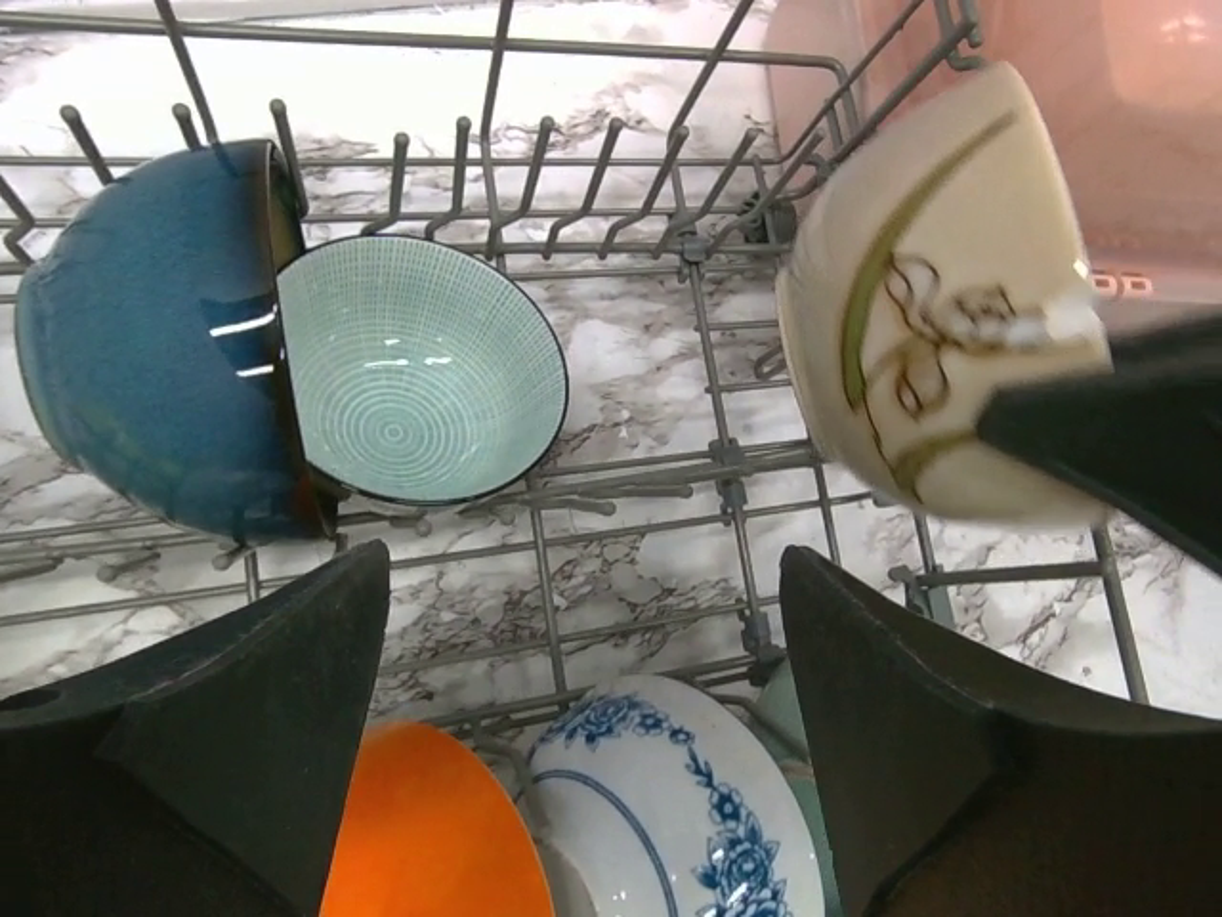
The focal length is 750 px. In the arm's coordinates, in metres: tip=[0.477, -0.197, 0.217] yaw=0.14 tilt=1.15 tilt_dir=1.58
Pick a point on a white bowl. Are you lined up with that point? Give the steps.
White bowl: pixel (669, 803)
Spot straight below the gripper: (480, 620)
Offset right in the picture ≈ 0.043 m
Offset up in the picture ≈ -0.058 m
Picture right, in the arm's axes = (cos(yaw), sin(yaw)) = (cos(0.14), sin(0.14)) = (0.990, 0.140)
Picture up, in the arm's axes = (-sin(yaw), cos(yaw)) = (-0.140, 0.990)
Move = offset right × picture right + offset up × picture up = 0.043 × (0.990, 0.140) + (-0.058) × (-0.140, 0.990) = (0.051, -0.051) m
Goal = tip + move = (0.477, -0.197) + (0.051, -0.051) = (0.528, -0.248) m
Length of the move = √(0.051² + (-0.051)²) = 0.072 m
Lined up (within 0.02 m)? 0.072 ≥ 0.02, so no
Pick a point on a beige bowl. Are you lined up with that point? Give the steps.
Beige bowl: pixel (936, 287)
Spot straight below the gripper: (480, 620)
Offset right in the picture ≈ 0.071 m
Offset up in the picture ≈ 0.058 m
Picture right, in the arm's axes = (cos(yaw), sin(yaw)) = (cos(0.14), sin(0.14)) = (0.990, 0.140)
Picture up, in the arm's axes = (-sin(yaw), cos(yaw)) = (-0.140, 0.990)
Move = offset right × picture right + offset up × picture up = 0.071 × (0.990, 0.140) + 0.058 × (-0.140, 0.990) = (0.062, 0.067) m
Goal = tip + move = (0.477, -0.197) + (0.062, 0.067) = (0.539, -0.130) m
Length of the move = √(0.062² + 0.067²) = 0.091 m
Lined up (within 0.02 m)? 0.091 ≥ 0.02, so no
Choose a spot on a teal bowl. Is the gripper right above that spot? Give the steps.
Teal bowl: pixel (426, 367)
Spot straight below the gripper: (480, 620)
Offset right in the picture ≈ -0.031 m
Offset up in the picture ≈ 0.097 m
Picture right, in the arm's axes = (cos(yaw), sin(yaw)) = (cos(0.14), sin(0.14)) = (0.990, 0.140)
Picture up, in the arm's axes = (-sin(yaw), cos(yaw)) = (-0.140, 0.990)
Move = offset right × picture right + offset up × picture up = -0.031 × (0.990, 0.140) + 0.097 × (-0.140, 0.990) = (-0.044, 0.092) m
Goal = tip + move = (0.477, -0.197) + (-0.044, 0.092) = (0.433, -0.105) m
Length of the move = √((-0.044)² + 0.092²) = 0.102 m
Lined up (within 0.02 m)? 0.102 ≥ 0.02, so no
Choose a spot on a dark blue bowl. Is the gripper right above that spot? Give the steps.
Dark blue bowl: pixel (149, 342)
Spot straight below the gripper: (480, 620)
Offset right in the picture ≈ -0.098 m
Offset up in the picture ≈ 0.056 m
Picture right, in the arm's axes = (cos(yaw), sin(yaw)) = (cos(0.14), sin(0.14)) = (0.990, 0.140)
Picture up, in the arm's axes = (-sin(yaw), cos(yaw)) = (-0.140, 0.990)
Move = offset right × picture right + offset up × picture up = -0.098 × (0.990, 0.140) + 0.056 × (-0.140, 0.990) = (-0.105, 0.042) m
Goal = tip + move = (0.477, -0.197) + (-0.105, 0.042) = (0.372, -0.155) m
Length of the move = √((-0.105)² + 0.042²) = 0.113 m
Lined up (within 0.02 m)? 0.113 ≥ 0.02, so no
